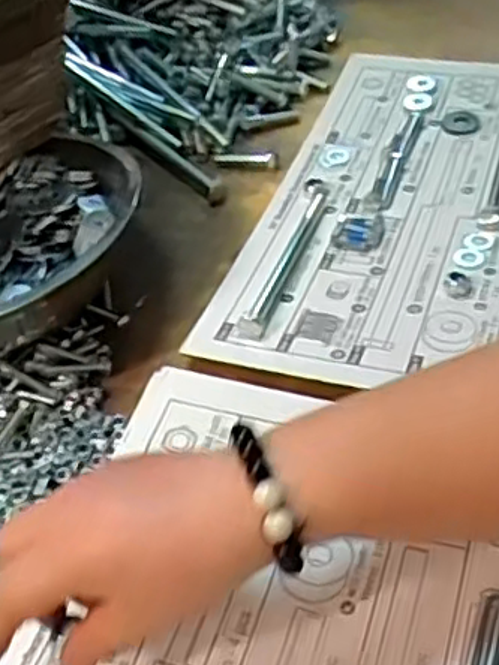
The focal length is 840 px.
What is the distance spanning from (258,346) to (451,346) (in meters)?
0.116

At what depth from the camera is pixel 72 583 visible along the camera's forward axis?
290mm

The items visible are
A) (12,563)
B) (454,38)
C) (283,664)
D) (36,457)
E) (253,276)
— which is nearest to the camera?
(12,563)

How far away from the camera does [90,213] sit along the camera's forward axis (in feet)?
1.923

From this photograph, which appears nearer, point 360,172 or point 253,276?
point 253,276

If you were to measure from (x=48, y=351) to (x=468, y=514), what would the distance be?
0.940 feet

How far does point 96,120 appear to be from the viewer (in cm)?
71.1

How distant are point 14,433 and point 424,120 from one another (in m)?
0.416

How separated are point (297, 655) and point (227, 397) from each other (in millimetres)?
145

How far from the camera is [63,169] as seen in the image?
1.976ft

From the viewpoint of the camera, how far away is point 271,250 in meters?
0.590

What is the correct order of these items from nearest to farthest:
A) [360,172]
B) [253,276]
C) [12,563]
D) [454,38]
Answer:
[12,563] → [253,276] → [360,172] → [454,38]

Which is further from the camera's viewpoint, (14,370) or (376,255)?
(376,255)

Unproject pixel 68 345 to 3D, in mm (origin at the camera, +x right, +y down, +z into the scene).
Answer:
(-114, 8, 530)

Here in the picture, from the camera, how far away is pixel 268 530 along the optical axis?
0.286 meters

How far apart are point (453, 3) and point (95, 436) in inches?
28.05

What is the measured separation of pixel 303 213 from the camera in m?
0.621

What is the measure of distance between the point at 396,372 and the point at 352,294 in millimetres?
78

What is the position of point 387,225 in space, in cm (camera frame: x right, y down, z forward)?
(9.7, -7.5, 59.2)

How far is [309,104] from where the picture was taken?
2.385 feet

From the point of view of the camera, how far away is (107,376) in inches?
20.46

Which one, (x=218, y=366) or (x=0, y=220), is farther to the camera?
(x=0, y=220)

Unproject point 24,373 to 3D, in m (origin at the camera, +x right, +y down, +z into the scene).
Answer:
(-0.134, 0.025, 0.501)
